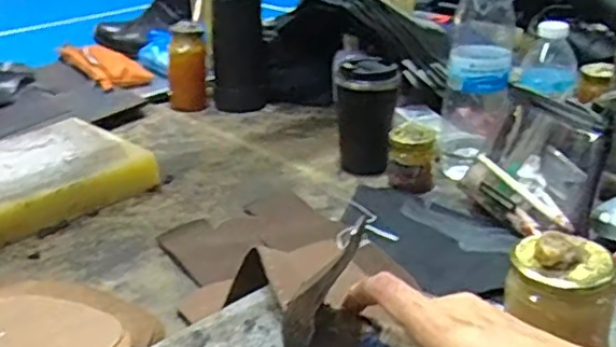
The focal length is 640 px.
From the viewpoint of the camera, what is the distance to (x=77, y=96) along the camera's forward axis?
43.53 inches

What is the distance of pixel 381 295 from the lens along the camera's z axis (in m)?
0.35

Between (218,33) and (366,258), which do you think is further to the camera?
(218,33)

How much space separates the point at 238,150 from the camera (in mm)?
971

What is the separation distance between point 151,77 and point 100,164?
0.41 meters

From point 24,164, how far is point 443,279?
1.834ft

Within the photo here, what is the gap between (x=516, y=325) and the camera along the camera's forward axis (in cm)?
32.9

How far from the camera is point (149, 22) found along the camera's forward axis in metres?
1.34

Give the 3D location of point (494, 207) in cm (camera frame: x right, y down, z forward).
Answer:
(21.6, 3.9, 74.2)

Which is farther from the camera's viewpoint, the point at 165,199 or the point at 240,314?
the point at 165,199

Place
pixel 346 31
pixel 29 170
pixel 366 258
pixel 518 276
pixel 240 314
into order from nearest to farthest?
pixel 240 314 < pixel 518 276 < pixel 366 258 < pixel 29 170 < pixel 346 31

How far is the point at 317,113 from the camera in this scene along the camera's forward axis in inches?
44.03

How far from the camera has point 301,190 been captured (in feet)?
2.75

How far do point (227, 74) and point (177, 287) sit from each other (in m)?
0.58

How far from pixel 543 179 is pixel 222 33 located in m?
0.62

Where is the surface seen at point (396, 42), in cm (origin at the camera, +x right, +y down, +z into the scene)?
(14.3, -21.1, 103.5)

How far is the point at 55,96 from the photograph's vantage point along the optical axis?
1.11 metres

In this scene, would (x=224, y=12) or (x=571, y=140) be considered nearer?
(x=571, y=140)

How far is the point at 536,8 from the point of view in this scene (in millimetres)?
1455

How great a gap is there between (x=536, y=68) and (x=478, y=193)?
17.0 centimetres

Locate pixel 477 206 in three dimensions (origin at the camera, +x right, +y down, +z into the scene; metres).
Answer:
(0.205, 0.040, 0.778)

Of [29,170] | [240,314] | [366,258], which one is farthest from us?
[29,170]

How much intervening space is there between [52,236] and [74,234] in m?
0.03
